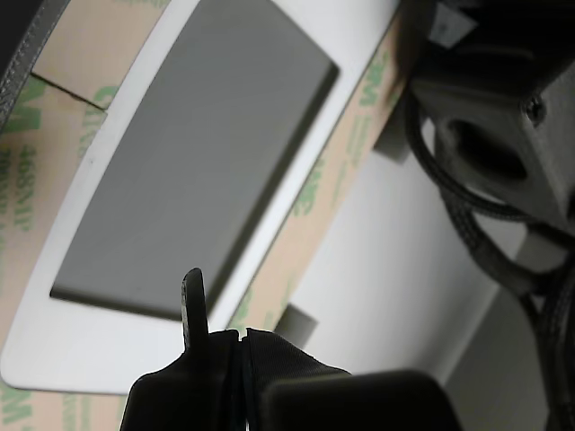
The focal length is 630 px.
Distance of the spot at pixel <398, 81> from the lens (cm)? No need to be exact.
25 cm

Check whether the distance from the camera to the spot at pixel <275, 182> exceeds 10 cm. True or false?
true

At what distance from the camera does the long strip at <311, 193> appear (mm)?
240 mm

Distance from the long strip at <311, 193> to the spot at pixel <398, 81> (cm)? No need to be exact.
6 cm

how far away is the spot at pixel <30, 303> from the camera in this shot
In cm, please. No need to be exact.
15 cm

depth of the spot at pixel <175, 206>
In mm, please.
185 mm

